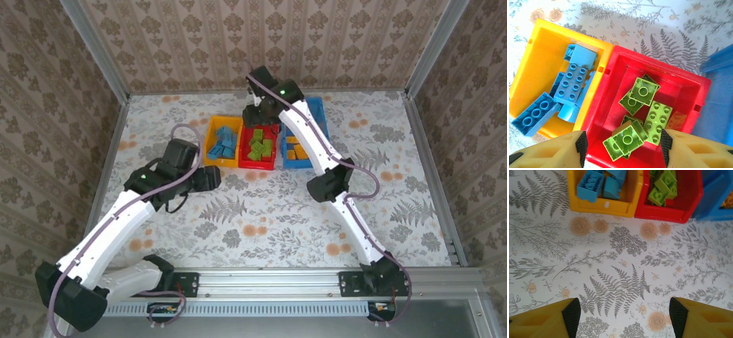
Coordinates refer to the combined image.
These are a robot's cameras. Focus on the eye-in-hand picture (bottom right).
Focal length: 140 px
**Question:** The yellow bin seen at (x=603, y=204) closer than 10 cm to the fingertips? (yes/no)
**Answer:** no

